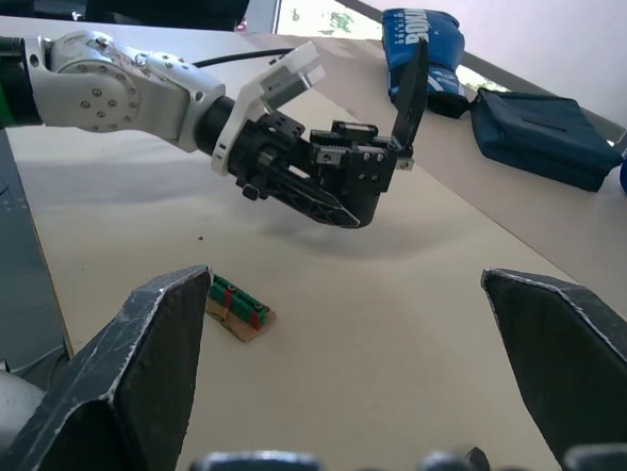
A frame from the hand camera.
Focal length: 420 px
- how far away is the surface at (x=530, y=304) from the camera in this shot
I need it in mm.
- about 83 mm
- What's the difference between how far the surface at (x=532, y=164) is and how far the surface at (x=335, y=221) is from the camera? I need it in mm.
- about 244 mm
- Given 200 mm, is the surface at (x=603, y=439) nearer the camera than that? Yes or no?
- yes
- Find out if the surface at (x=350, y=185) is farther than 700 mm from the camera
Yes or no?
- no
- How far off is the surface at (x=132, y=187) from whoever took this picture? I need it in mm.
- about 351 mm
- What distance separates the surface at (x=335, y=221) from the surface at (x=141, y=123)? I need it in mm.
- about 162 mm
